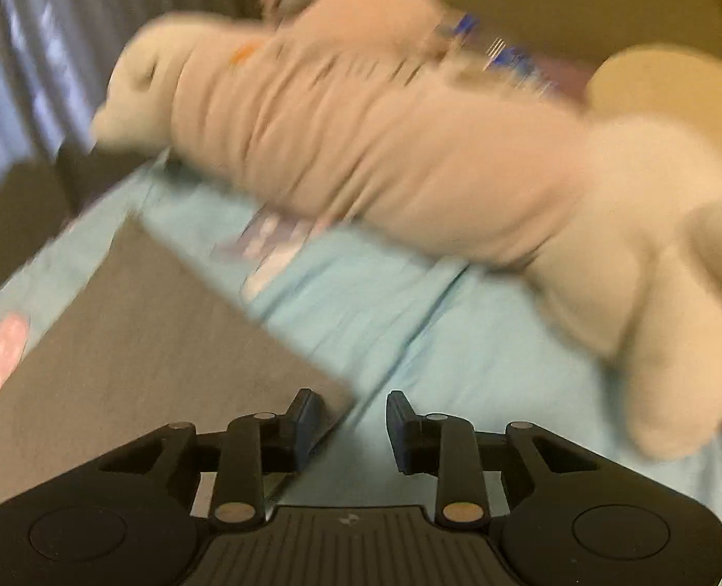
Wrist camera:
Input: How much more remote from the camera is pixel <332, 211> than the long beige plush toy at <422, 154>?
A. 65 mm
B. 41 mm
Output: A. 65 mm
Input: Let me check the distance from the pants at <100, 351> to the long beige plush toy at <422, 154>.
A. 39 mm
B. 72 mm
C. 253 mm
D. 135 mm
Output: C. 253 mm
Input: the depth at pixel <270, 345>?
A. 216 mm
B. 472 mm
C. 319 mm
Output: A. 216 mm
